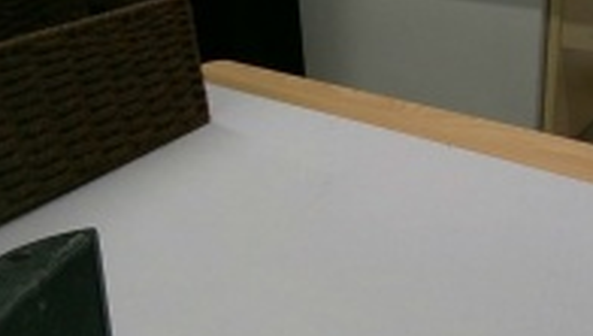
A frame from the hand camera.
The camera is separated from point (x=449, y=264) by 38.8 cm.
The camera is separated from point (x=561, y=316) by 33.6 cm.
The camera is separated from point (x=467, y=104) by 165.5 cm.
The camera is separated from point (x=555, y=298) by 34.8 cm.
The camera is separated from point (x=264, y=255) by 42.3 cm.
The camera is separated from point (x=25, y=158) by 49.9 cm.
Point (x=500, y=243) has a depth from the camera of 39.8 cm.
As the crow flies, point (x=264, y=255) to point (x=500, y=243) is 15.0 cm.
